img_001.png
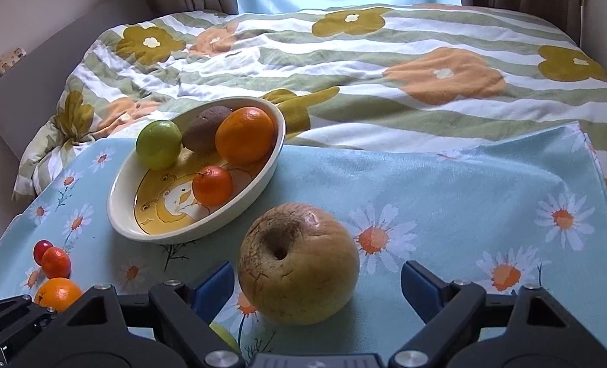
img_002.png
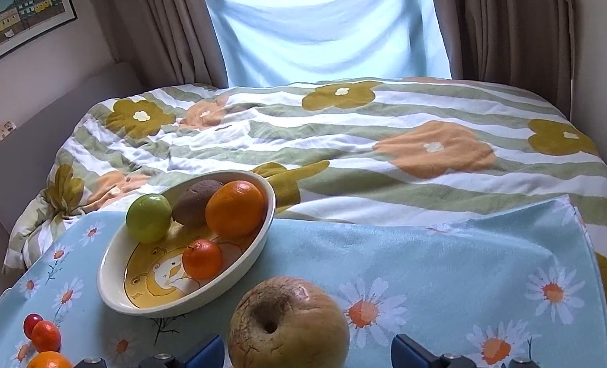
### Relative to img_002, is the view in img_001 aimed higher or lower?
lower

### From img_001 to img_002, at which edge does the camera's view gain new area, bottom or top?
top

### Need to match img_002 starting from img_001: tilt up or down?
up

